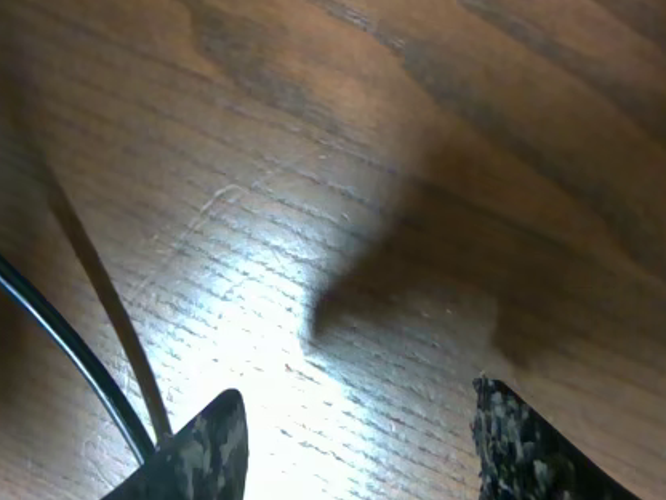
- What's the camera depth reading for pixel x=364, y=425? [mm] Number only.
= 118
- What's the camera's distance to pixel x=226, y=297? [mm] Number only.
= 119
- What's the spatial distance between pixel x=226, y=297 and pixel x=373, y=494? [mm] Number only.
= 58
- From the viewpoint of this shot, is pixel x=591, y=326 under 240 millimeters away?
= yes
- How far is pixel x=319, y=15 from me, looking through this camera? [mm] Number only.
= 103
